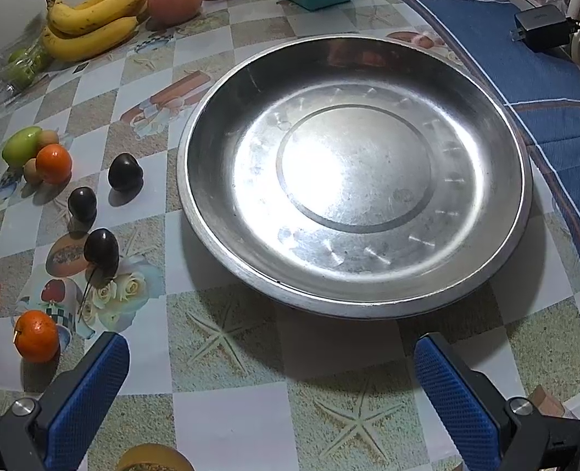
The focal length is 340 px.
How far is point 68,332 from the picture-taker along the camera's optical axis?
19.8 cm

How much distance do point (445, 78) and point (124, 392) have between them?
0.33 meters

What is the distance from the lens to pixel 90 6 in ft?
1.13

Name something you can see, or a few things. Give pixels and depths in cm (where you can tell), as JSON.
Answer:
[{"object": "empty steel plate", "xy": [217, 147], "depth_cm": 23.5}, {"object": "charger", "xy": [541, 29]}]

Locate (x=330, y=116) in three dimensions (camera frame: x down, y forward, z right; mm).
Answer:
(-95, 256, 33)

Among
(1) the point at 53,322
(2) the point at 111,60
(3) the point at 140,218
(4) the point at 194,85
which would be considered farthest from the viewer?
(2) the point at 111,60

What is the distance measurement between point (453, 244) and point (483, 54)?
246 millimetres

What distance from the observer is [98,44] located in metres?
0.35

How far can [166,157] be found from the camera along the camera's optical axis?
25.7cm

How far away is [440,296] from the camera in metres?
0.15

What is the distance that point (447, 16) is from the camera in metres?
0.32

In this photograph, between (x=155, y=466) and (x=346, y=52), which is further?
(x=346, y=52)

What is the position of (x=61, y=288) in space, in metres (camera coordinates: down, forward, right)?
(0.041, 0.213, -0.174)

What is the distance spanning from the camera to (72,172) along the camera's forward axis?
0.27 metres

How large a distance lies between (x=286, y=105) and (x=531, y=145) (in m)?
0.21

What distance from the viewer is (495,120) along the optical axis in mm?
206

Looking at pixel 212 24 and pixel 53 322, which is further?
pixel 212 24
